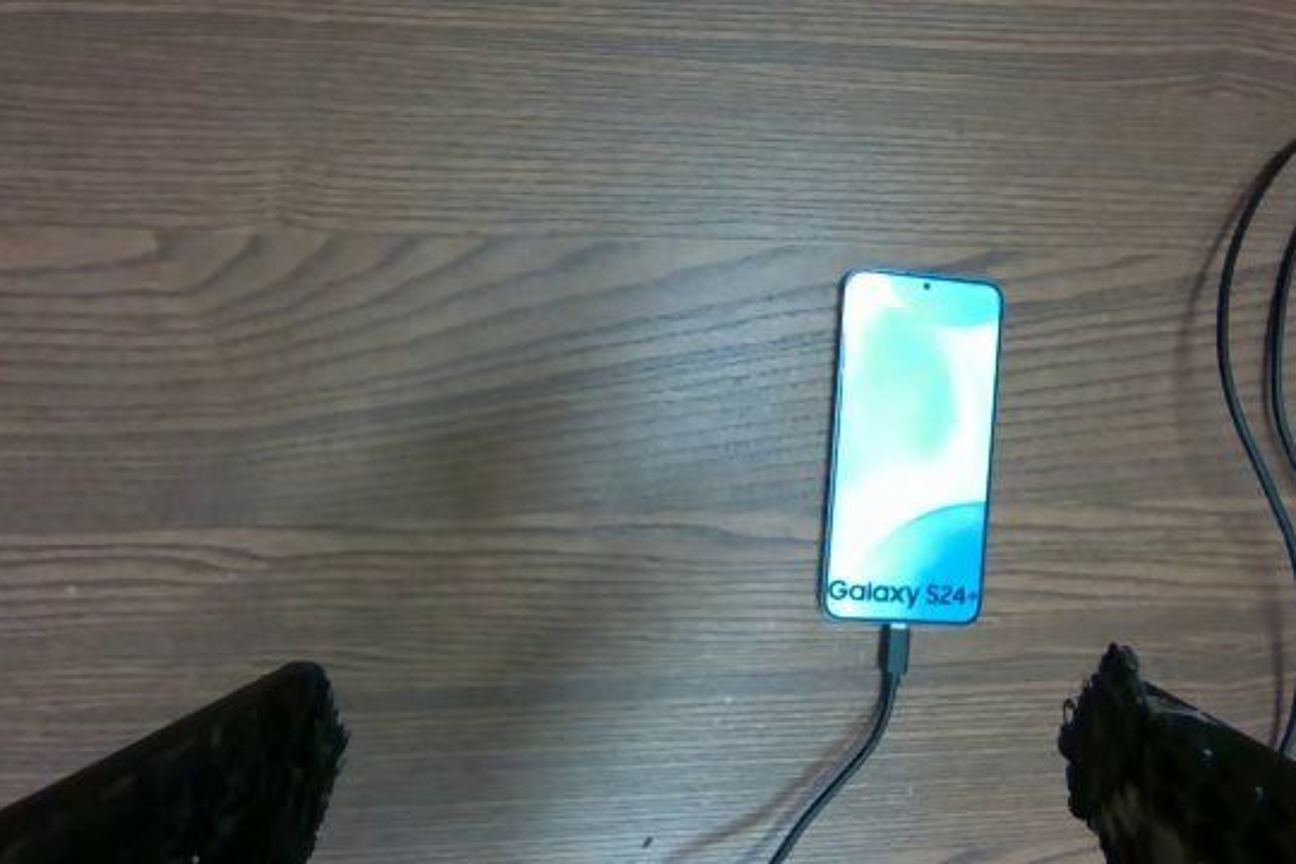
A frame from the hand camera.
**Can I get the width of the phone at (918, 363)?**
7.5 cm

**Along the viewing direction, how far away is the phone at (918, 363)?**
35.2 cm

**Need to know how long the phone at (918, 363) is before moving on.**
15.6 cm

